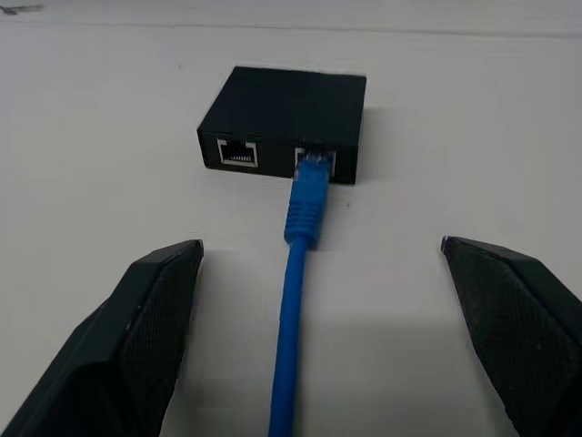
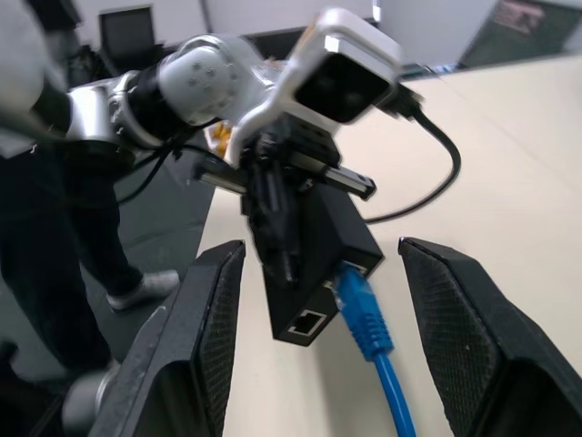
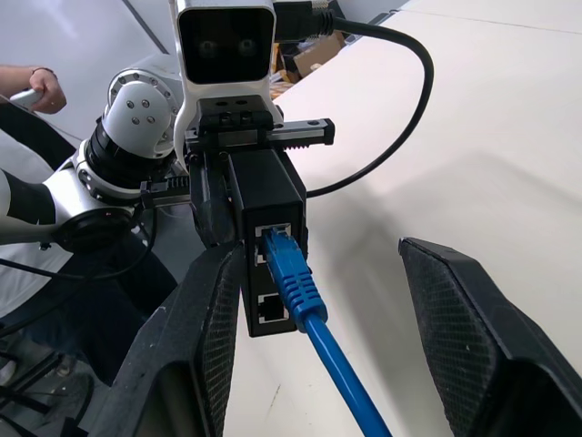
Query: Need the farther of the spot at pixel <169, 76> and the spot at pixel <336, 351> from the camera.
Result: the spot at pixel <169, 76>
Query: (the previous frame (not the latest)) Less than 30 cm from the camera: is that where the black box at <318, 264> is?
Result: yes
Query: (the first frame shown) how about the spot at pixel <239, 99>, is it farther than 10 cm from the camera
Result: yes
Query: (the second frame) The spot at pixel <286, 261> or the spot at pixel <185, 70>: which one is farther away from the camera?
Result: the spot at pixel <185, 70>
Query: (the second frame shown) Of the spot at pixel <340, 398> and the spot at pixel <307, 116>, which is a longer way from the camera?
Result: the spot at pixel <340, 398>
